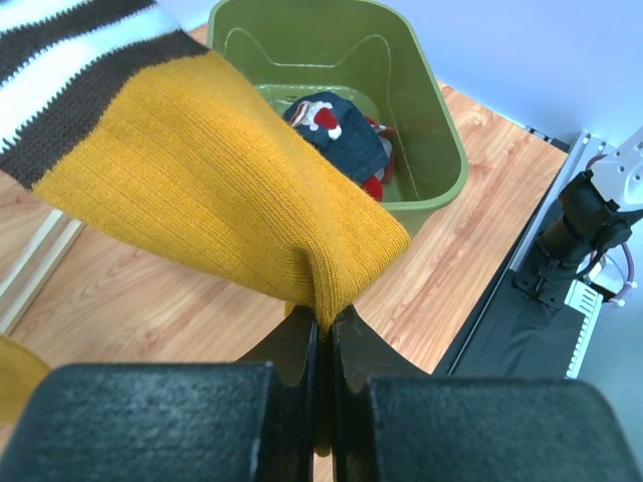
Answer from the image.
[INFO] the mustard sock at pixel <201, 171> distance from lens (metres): 0.10
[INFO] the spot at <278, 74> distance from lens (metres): 0.64
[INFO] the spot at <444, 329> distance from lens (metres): 0.49
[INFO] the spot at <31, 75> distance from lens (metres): 0.10
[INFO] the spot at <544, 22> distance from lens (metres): 0.66
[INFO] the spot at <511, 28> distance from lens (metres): 0.69
